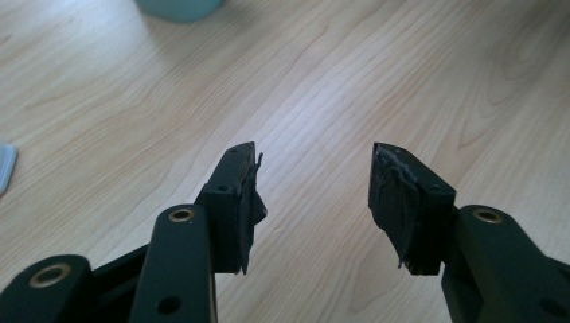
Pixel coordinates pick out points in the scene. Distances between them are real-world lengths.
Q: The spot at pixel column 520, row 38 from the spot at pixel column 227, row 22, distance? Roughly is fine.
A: My estimate is 23 cm.
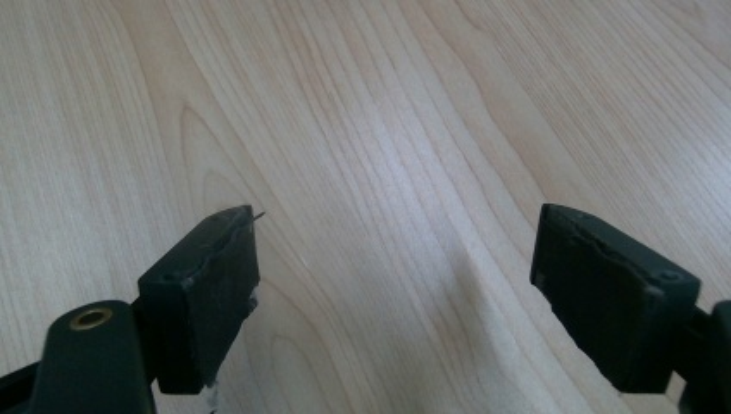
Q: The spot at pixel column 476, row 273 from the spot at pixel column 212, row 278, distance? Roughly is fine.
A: My estimate is 9 cm.
